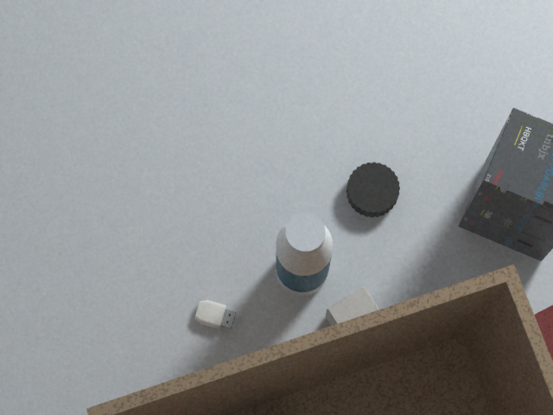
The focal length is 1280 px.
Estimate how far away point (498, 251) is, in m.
1.091
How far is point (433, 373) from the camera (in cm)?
105.9
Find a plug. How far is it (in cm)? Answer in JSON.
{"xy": [214, 315], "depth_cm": 106.7}
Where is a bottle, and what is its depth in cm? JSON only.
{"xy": [303, 254], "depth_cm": 96.6}
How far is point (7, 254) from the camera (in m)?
1.090
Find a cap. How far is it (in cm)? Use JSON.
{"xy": [372, 189], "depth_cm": 108.9}
